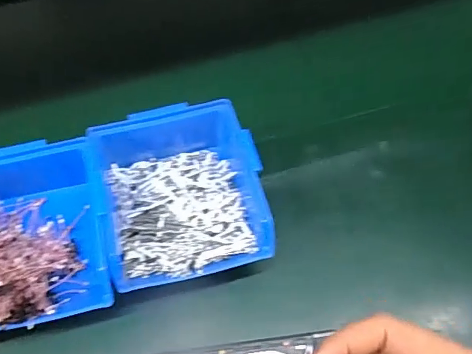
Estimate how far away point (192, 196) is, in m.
0.35
